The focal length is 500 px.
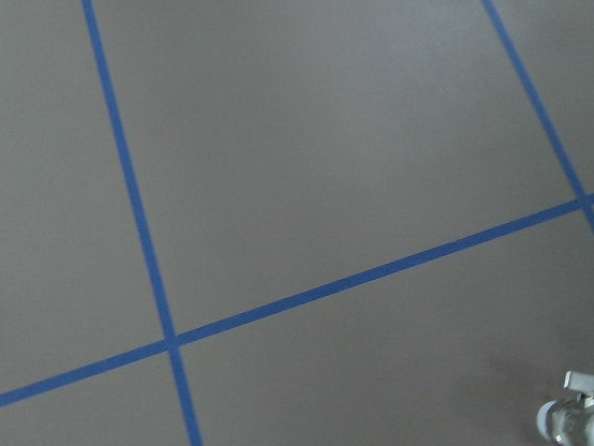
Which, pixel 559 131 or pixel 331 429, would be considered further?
pixel 559 131

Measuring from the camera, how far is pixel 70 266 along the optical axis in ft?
1.467

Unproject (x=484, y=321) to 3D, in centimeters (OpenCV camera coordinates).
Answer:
(16.8, 8.8, 45.6)

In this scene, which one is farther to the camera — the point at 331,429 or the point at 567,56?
the point at 567,56

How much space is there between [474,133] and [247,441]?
0.357m

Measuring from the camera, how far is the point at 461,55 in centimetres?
51.7

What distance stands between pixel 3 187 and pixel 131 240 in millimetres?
135

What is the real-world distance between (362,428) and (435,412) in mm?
65

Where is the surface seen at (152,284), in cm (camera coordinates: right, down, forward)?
(-13.1, 5.6, 44.7)

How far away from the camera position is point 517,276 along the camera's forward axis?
0.467 m

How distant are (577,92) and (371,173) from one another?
0.232m

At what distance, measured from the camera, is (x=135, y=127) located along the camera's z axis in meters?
0.482

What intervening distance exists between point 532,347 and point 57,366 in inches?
16.50

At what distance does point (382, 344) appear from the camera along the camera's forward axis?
1.463 feet

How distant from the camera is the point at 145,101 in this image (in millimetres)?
489

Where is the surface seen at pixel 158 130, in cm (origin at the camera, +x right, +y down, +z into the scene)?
(-13.6, -9.1, 48.2)

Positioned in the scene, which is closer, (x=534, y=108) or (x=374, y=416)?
(x=374, y=416)

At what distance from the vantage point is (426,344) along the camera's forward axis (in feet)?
1.470

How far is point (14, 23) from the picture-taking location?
50.2 centimetres

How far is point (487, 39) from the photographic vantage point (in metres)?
0.523

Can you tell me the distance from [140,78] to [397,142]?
0.264m
